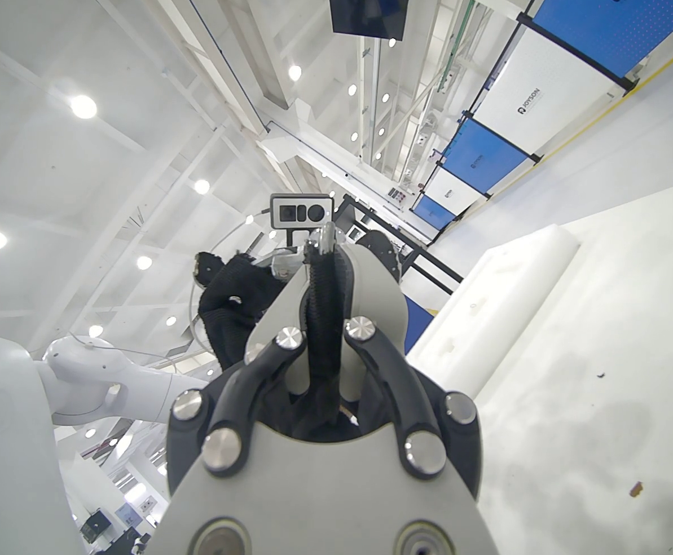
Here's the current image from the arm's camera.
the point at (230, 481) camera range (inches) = 2.2
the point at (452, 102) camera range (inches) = 198.7
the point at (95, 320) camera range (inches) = 139.2
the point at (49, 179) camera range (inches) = 88.8
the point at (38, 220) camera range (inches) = 92.7
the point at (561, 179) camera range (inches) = 88.1
